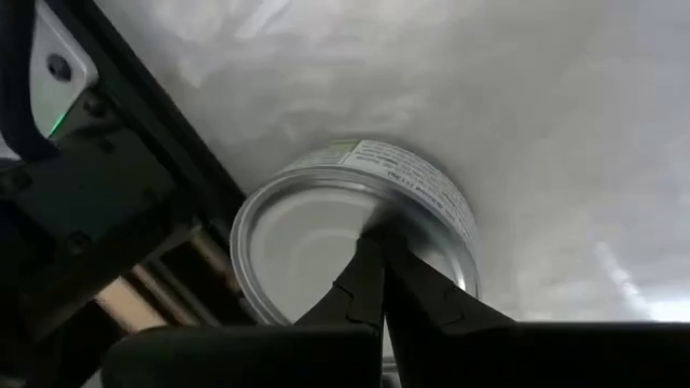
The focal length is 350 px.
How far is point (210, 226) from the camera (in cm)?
15.5
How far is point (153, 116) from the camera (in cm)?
13.3
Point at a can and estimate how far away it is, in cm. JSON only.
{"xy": [358, 178], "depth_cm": 9.8}
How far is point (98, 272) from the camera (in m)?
0.126
